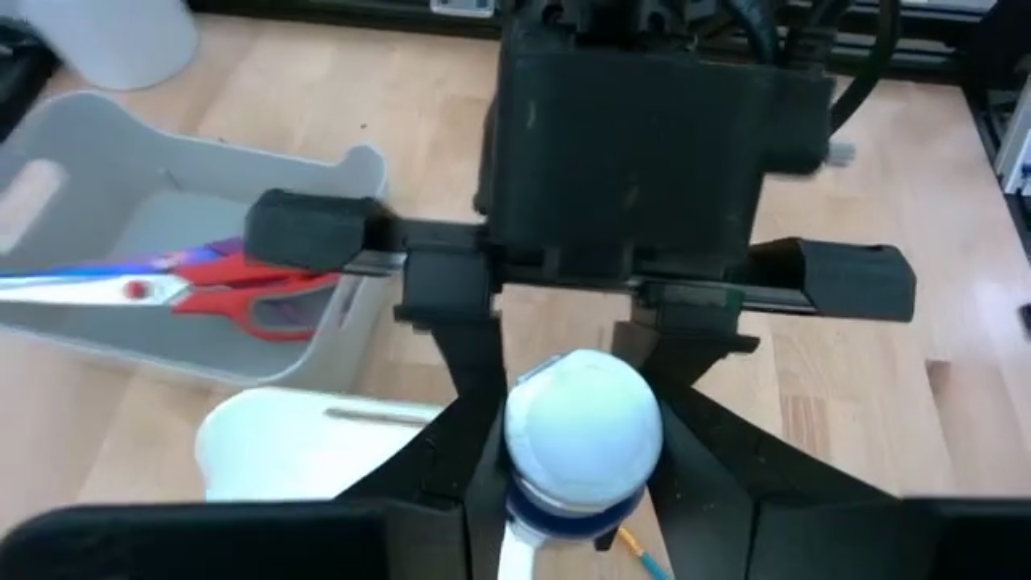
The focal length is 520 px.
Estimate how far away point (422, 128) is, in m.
0.377
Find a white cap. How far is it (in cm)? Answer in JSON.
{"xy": [582, 411], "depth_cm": 8.4}
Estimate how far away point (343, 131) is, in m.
0.373
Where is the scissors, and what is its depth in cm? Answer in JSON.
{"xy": [202, 281], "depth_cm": 26.3}
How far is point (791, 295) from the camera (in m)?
0.135
